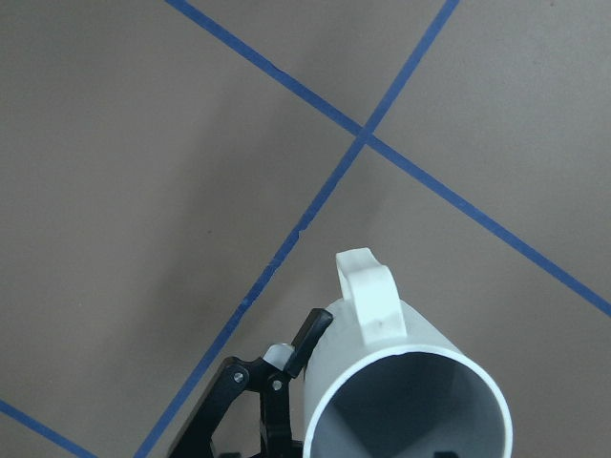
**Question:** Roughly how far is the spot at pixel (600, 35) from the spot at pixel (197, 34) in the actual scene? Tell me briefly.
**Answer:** Around 35 cm.

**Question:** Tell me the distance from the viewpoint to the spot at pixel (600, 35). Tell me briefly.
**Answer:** That's 39 cm.

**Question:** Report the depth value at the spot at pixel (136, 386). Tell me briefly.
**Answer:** Estimated at 41 cm.

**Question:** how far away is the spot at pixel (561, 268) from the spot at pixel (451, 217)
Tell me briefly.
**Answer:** roughly 12 cm

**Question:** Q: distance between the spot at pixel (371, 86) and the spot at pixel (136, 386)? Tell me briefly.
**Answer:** Best guess: 35 cm.

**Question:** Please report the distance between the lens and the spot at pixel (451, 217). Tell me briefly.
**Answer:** It's roughly 40 cm from the lens.

